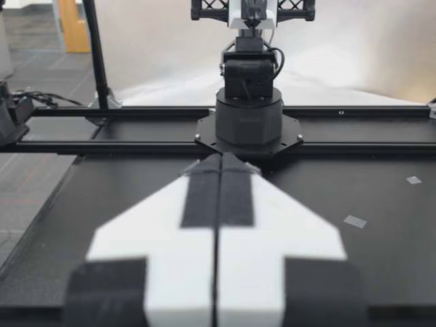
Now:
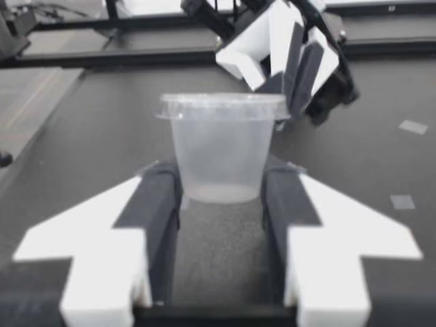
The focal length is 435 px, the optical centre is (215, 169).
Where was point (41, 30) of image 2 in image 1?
[38, 115]
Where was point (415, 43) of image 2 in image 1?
[358, 147]
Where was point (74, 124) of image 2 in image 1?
[71, 208]
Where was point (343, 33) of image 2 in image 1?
[300, 136]
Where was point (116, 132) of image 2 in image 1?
[108, 217]
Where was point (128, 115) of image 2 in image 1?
[118, 201]
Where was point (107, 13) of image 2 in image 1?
[99, 104]
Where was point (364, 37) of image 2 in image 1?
[318, 137]
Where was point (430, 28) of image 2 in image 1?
[372, 132]
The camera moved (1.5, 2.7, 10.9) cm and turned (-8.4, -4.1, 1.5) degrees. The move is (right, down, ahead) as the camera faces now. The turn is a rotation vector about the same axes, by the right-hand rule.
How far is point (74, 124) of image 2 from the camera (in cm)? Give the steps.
In image 1: (71, 208)
Lens distortion: small
Without the rotation = (71, 208) rotated by (8.4, 4.1, -1.5) degrees = (105, 147)
Parallax in x = 105 − 74 = 31 px
Pixels from centre = 105 − 215 = -110 px
Depth = (focal length × move right − pixels from centre × move ahead) / parallax = (435 × 1.5 − (-110) × 10.9) / 31 = (652.5 − (-1199)) / 31 = 1851.5 / 31 = 59.7 cm
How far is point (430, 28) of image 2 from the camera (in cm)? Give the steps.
In image 1: (372, 132)
Lens distortion: small
Without the rotation = (372, 132) rotated by (8.4, 4.1, -1.5) degrees = (411, 60)
Parallax in y = 60 − 28 = 32 px
Pixels from centre = 60 − 169 = -109 px
Depth = (focal length × move down − pixels from centre × move ahead) / parallax = (435 × 2.7 − (-109) × 10.9) / 32 = (1174.5 − (-1188.1)) / 32 = 2362.6 / 32 = 73.8 cm
